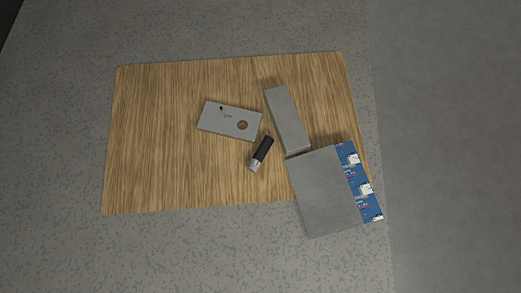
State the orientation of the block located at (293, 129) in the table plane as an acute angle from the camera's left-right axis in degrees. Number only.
72
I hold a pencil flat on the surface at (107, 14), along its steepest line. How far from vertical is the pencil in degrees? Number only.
90
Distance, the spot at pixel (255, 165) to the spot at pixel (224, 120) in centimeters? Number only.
10.1
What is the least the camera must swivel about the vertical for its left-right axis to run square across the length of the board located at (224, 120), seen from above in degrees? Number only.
77
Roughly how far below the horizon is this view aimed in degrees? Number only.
70
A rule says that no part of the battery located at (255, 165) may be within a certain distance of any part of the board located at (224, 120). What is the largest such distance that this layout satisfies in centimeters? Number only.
0.9
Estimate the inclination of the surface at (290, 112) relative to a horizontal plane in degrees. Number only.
0
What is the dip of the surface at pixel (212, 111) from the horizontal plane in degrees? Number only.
0
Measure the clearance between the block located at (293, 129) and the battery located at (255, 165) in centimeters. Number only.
0.9
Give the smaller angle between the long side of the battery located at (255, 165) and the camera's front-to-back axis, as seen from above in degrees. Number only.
29
